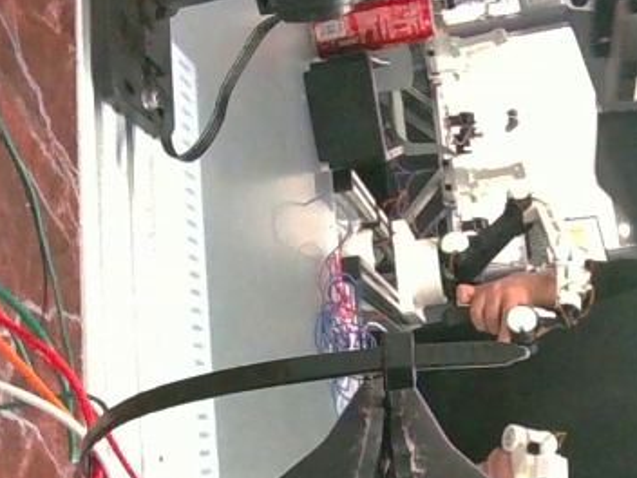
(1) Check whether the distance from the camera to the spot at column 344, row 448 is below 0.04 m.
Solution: Nope
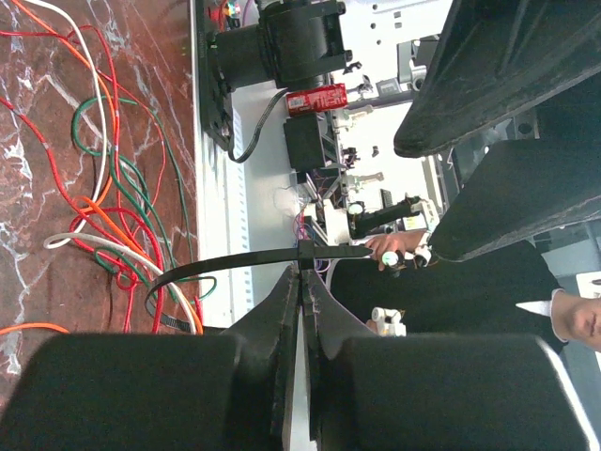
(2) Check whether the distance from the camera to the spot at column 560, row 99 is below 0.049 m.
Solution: Nope
